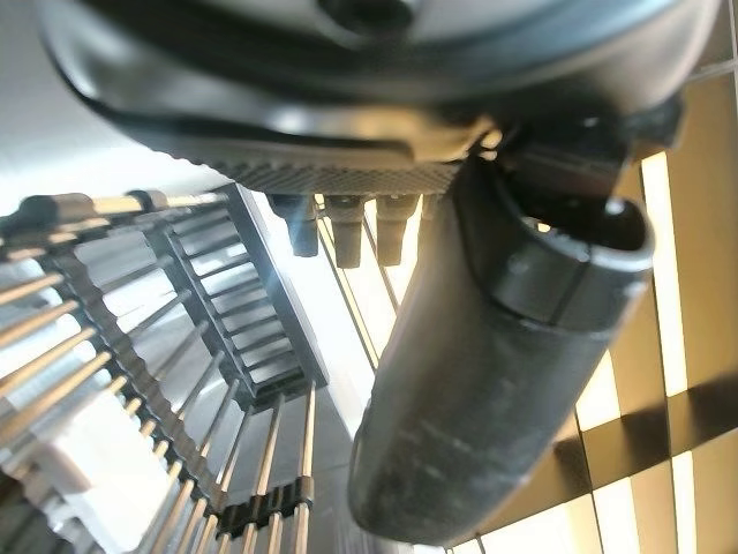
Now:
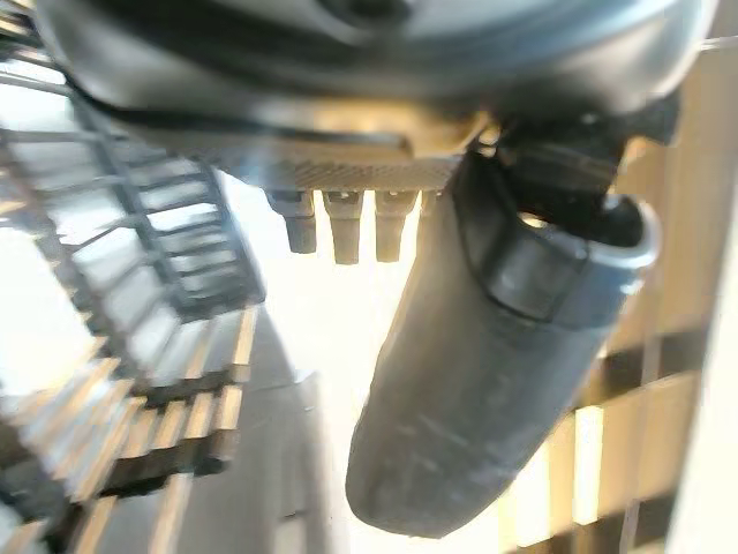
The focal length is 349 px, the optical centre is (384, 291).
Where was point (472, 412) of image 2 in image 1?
on the gripper
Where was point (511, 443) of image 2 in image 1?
on the gripper
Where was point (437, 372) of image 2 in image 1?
on the gripper
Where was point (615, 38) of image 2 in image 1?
on the gripper
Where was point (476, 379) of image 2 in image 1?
on the gripper
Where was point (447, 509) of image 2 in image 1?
on the gripper
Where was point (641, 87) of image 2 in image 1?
on the gripper
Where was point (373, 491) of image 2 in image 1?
on the gripper
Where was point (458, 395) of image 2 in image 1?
on the gripper
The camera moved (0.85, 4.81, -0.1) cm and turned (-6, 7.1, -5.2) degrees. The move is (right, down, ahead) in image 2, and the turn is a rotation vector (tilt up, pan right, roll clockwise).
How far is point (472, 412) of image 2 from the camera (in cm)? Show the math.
Same point in image 1: it moves with the camera, so can't triangulate
Depth ≈ 6.5 cm
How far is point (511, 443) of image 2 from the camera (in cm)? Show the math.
Same point in image 1: it moves with the camera, so can't triangulate
Depth ≈ 6.8 cm
